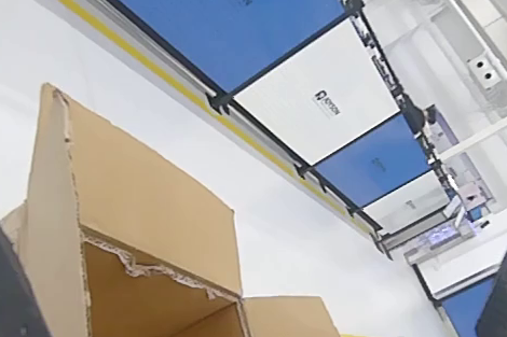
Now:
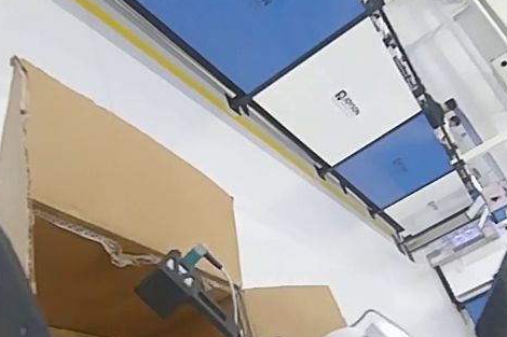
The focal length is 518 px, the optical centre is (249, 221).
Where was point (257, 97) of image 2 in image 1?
[237, 96]
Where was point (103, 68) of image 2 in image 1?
[84, 66]
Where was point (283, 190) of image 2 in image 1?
[263, 188]
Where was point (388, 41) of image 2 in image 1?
[367, 41]
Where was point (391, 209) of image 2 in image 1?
[369, 208]
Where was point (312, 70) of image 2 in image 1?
[292, 70]
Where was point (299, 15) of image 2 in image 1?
[280, 15]
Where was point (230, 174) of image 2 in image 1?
[211, 174]
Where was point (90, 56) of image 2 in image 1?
[70, 54]
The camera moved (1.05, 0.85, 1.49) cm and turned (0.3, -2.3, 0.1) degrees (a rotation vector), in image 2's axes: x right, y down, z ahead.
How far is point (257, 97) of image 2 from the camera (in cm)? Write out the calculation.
In image 1: (237, 96)
Lens distortion: small
Without the rotation = (237, 96) rotated by (-0.3, 2.3, -0.1) degrees = (258, 99)
Shift in y = 99 - 97 = 2 px, too small to triangulate
Depth by eye ≈ 331.6 cm
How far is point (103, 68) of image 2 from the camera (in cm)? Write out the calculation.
In image 1: (84, 66)
Lens distortion: small
Without the rotation = (84, 66) rotated by (-0.3, 2.3, -0.1) degrees = (107, 71)
Shift in x = 107 - 103 = 4 px, too small to triangulate
Depth by eye ≈ 217.5 cm
